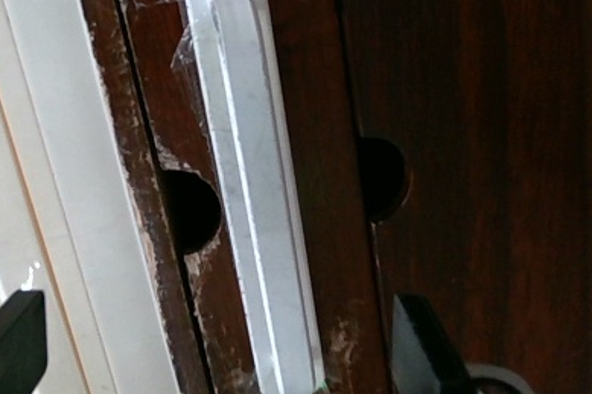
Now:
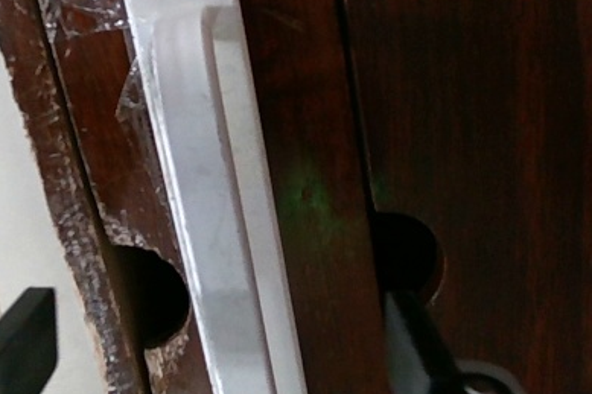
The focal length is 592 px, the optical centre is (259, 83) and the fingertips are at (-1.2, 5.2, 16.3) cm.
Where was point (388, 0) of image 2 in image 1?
out of view
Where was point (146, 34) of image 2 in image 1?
[198, 4]
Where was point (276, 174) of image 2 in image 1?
[289, 112]
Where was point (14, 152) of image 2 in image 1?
[87, 100]
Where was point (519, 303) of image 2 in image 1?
[464, 204]
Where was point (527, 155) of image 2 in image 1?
[468, 93]
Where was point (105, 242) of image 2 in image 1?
[158, 167]
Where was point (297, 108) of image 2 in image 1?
[304, 61]
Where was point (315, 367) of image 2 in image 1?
[316, 263]
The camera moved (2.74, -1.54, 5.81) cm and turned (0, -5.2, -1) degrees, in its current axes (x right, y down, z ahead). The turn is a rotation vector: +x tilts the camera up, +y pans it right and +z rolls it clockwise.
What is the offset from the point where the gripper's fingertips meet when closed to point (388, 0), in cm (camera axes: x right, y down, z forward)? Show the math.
Match in image 1: out of view, so can't triangulate
Depth by eye ≈ 15.8 cm
Right of the camera = (x - centre x) · depth / focal length = (388 - 259) · 15.8 / 592 = 3.4 cm
Down from the camera = (y - centre y) · depth / focal length = (0 - 83) · 15.8 / 592 = -2.2 cm
Offset = (right, down, depth) - fingertips = (3.4, -2.2, 15.8) - (-1.2, 5.2, 16.3) = (4.6, -7.4, -0.5) cm
Between the fingers? no
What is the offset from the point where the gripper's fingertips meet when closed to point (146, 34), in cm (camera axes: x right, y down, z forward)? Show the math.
Match in image 1: (198, 4)
Lens distortion: small
Corrected for the turn = (198, 4) rotated by (0, 5.2, 1) degrees = (253, 4)
Parallax in x = 253 - 146 = 107 px
Pixels from centre = 253 - 259 = -6 px
Depth = (focal length · move right - pixels from centre · move ahead) / parallax = (592 · 2.74 - (-6) · 5.81) / 107 = (1622.08 - (-34.86)) / 107 = 1656.94 / 107 = 15.5 cm
Right of the camera = (x - centre x) · depth / focal length = (146 - 259) · 15.5 / 592 = -3.0 cm
Down from the camera = (y - centre y) · depth / focal length = (34 - 83) · 15.5 / 592 = -1.3 cm
Offset = (right, down, depth) - fingertips = (-3.0, -1.3, 15.5) - (-1.2, 5.2, 16.3) = (-1.8, -6.5, -0.8) cm
Between the fingers? no
